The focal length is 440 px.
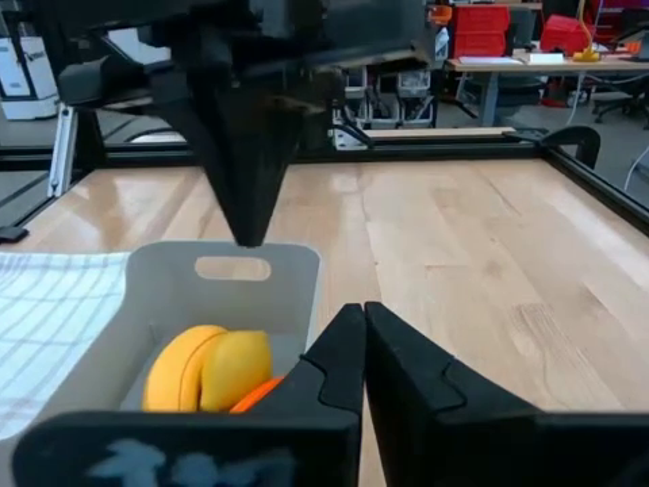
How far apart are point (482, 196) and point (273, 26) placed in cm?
46.0

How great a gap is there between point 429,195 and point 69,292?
1.401 ft

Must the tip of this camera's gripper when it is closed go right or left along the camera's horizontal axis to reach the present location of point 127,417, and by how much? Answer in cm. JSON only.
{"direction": "left", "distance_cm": 2.4}

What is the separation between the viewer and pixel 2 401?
0.877 ft

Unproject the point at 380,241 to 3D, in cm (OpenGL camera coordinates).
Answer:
(6.0, 0.2, -47.7)

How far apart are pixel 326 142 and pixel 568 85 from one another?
3.67 meters

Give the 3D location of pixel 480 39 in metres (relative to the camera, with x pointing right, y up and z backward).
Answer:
(0.799, 1.042, -2.255)

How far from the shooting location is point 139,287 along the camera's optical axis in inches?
12.35

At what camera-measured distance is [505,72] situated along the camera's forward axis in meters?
2.17

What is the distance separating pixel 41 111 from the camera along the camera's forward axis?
368.5 centimetres

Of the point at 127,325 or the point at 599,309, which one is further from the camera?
the point at 599,309

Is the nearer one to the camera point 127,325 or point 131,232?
point 127,325

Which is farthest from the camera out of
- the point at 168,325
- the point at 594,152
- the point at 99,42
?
the point at 594,152

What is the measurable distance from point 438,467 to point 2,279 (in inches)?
18.34

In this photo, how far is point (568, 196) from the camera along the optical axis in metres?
0.57

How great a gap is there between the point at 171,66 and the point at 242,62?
0.04 metres

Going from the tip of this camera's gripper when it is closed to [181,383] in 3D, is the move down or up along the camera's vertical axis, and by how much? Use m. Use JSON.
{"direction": "down", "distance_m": 0.066}

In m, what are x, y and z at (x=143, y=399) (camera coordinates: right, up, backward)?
(-0.109, -0.094, -0.261)

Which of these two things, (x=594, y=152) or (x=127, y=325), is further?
(x=594, y=152)

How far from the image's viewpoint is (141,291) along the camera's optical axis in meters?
0.32

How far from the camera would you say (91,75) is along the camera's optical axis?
0.21 m

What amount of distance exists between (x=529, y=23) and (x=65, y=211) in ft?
9.47

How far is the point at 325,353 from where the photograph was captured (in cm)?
7.5

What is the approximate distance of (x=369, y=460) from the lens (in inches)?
9.86

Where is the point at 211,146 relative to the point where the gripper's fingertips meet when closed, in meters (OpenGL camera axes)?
(-0.062, 0.065, -0.098)

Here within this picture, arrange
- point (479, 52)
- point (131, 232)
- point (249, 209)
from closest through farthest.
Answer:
point (249, 209)
point (131, 232)
point (479, 52)

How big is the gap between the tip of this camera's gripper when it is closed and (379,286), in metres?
0.30
